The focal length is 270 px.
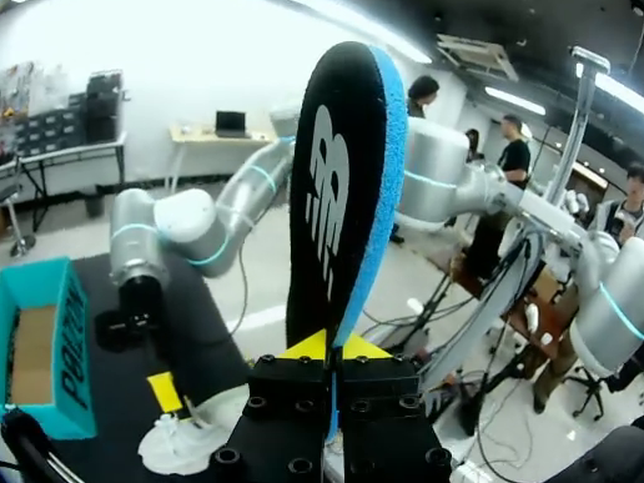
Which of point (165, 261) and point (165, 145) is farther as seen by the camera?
point (165, 145)

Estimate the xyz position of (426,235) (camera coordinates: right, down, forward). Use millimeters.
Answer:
(1344, -74, 3227)

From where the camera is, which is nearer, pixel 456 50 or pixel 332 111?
pixel 332 111

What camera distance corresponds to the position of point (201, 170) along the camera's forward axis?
2.912 meters

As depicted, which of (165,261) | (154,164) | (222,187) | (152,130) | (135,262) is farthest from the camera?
(222,187)

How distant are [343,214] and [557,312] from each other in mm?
1551

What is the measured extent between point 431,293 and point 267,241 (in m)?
1.552

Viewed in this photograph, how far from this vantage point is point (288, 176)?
0.612 meters

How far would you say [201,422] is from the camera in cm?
28.4

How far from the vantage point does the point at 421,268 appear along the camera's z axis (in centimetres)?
250.9

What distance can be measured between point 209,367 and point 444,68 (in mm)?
5090

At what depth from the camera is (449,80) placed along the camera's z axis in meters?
3.809

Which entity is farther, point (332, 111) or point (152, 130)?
point (152, 130)

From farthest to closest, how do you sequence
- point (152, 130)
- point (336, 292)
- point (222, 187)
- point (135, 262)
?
point (222, 187), point (152, 130), point (135, 262), point (336, 292)

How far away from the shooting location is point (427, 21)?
2.584 meters

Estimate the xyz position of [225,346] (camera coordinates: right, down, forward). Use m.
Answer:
(-0.236, 0.253, 0.573)

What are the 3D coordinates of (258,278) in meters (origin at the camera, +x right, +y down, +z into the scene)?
(-0.479, 0.285, 1.952)

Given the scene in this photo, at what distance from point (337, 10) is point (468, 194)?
3.068 m

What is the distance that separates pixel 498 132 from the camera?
14.669 feet

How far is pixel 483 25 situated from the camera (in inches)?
78.13

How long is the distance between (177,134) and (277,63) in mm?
1443

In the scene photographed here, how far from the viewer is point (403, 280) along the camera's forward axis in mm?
2293

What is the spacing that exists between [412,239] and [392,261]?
692 millimetres
